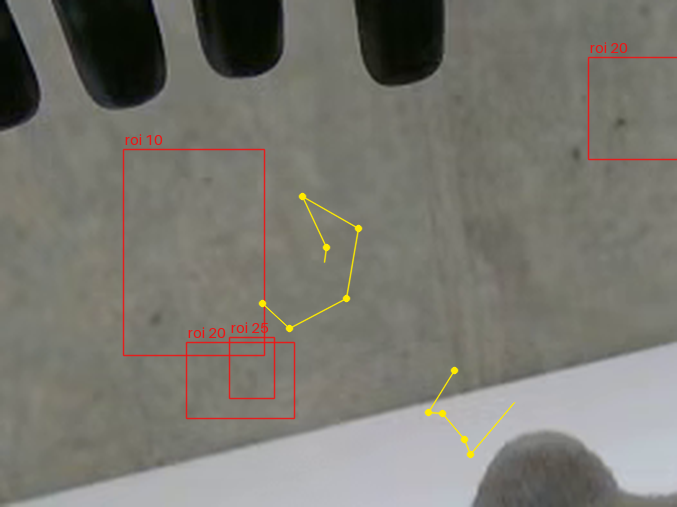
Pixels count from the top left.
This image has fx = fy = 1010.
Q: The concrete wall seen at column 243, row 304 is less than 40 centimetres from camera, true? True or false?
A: False.
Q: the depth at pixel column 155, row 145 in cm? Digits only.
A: 67.2
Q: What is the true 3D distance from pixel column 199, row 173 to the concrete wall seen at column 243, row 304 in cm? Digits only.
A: 9.1
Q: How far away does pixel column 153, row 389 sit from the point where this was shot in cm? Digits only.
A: 68.9
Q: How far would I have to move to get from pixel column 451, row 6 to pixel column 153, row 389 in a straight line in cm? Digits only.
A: 32.5
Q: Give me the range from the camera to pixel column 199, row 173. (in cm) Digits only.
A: 67.9
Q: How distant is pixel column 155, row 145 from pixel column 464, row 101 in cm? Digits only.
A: 20.8
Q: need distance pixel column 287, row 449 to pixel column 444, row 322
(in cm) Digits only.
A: 14.4
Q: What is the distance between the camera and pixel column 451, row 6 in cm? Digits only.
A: 69.5
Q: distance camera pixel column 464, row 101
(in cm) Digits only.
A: 70.4
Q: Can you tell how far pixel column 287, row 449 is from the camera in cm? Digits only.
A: 67.5
